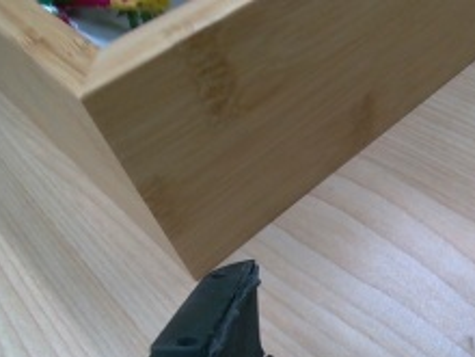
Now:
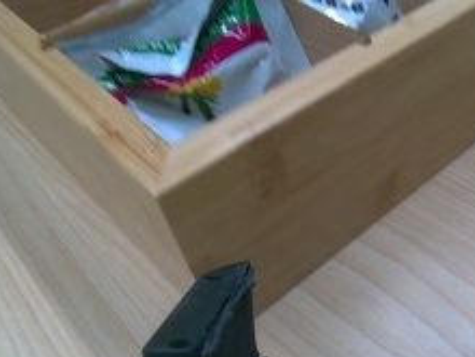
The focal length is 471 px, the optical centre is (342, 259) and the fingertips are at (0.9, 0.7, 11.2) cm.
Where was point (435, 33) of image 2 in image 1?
out of view
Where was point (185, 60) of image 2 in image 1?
out of view
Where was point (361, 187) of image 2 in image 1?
[331, 110]
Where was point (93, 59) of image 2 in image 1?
out of view
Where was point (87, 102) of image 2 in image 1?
[14, 13]
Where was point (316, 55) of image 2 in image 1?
out of view
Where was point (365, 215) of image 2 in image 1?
[342, 145]
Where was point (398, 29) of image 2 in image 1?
out of view
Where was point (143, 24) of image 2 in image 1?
out of view
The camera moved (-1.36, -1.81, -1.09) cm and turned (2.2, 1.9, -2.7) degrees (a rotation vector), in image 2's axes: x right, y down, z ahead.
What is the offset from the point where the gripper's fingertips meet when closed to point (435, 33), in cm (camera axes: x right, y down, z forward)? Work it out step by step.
Match in image 1: out of view, so can't triangulate
Depth by eye ~ 14.9 cm
Right of the camera = (x - centre x) * depth / focal length = (435 - 342) * 14.9 / 471 = 2.9 cm
Down from the camera = (y - centre y) * depth / focal length = (33 - 259) * 14.9 / 471 = -7.1 cm
Offset = (right, down, depth) - fingertips = (2.9, -7.1, 14.9) - (0.9, 0.7, 11.2) = (2.0, -7.8, 3.7) cm
Between the fingers? no
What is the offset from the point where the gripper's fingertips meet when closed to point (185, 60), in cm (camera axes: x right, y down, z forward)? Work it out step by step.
Match in image 1: out of view, so can't triangulate
Depth by eye ~ 14.9 cm
Right of the camera = (x - centre x) * depth / focal length = (185 - 342) * 14.9 / 471 = -5.0 cm
Down from the camera = (y - centre y) * depth / focal length = (60 - 259) * 14.9 / 471 = -6.3 cm
Offset = (right, down, depth) - fingertips = (-5.0, -6.3, 14.9) - (0.9, 0.7, 11.2) = (-5.9, -7.0, 3.7) cm
Between the fingers? no
